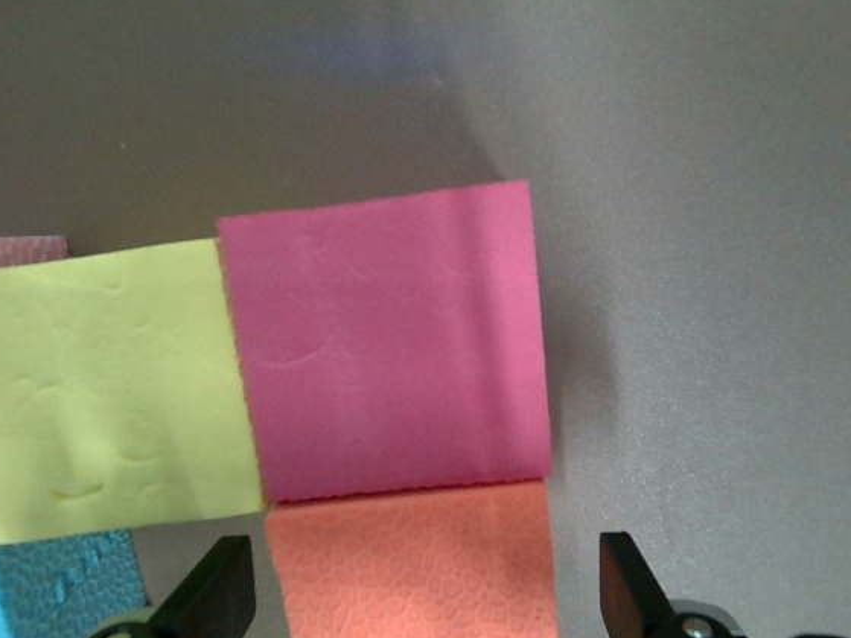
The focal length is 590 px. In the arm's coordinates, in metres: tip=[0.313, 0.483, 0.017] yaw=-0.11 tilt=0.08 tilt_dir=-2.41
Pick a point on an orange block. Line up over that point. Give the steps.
Orange block: at (417, 585)
Spot straight below the gripper: (427, 541)
Gap right in the image: about 0.003 m
Gap up in the image: about 0.013 m, ignoring height (the point only appears below the landing spot because of the viewpoint)
Image right, in the arm's axes = (cos(yaw), sin(yaw)) = (cos(-0.11), sin(-0.11)) = (0.994, -0.110)
Image up, in the arm's axes = (-sin(yaw), cos(yaw)) = (0.110, 0.994)
Move = gap right * image right + gap up * image up = 0.003 * (0.994, -0.110) + 0.013 * (0.110, 0.994) = (0.004, 0.013) m
Goal = tip + move = (0.313, 0.483) + (0.004, 0.013) = (0.317, 0.496) m
Distance to move = sqrt(0.004^2 + 0.013^2) = 0.014 m
Lined up to begin with (within 0.02 m)? 0.014 < 0.02, so yes
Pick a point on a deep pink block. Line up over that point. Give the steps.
Deep pink block: at (385, 341)
Spot straight below the gripper: (427, 541)
Gap right in the image: about -0.002 m
Gap up in the image: about 0.065 m
Image right, in the arm's axes = (cos(yaw), sin(yaw)) = (cos(-0.11), sin(-0.11)) = (0.994, -0.110)
Image up, in the arm's axes = (-sin(yaw), cos(yaw)) = (0.110, 0.994)
Move = gap right * image right + gap up * image up = -0.002 * (0.994, -0.110) + 0.065 * (0.110, 0.994) = (0.005, 0.065) m
Goal = tip + move = (0.313, 0.483) + (0.005, 0.065) = (0.318, 0.548) m
Distance to move = sqrt(0.005^2 + 0.065^2) = 0.065 m
Lined up to begin with (within 0.02 m)? 0.065 >= 0.02, so no
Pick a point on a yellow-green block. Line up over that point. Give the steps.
Yellow-green block: at (110, 393)
Spot straight below the gripper: (427, 541)
Gap right in the image: about -0.060 m
Gap up in the image: about 0.054 m
Image right, in the arm's axes = (cos(yaw), sin(yaw)) = (cos(-0.11), sin(-0.11)) = (0.994, -0.110)
Image up, in the arm's axes = (-sin(yaw), cos(yaw)) = (0.110, 0.994)
Move = gap right * image right + gap up * image up = -0.060 * (0.994, -0.110) + 0.054 * (0.110, 0.994) = (-0.054, 0.060) m
Goal = tip + move = (0.313, 0.483) + (-0.054, 0.060) = (0.259, 0.543) m
Distance to move = sqrt((-0.054)^2 + 0.060^2) = 0.081 m
Lined up to begin with (within 0.02 m)? 0.081 >= 0.02, so no
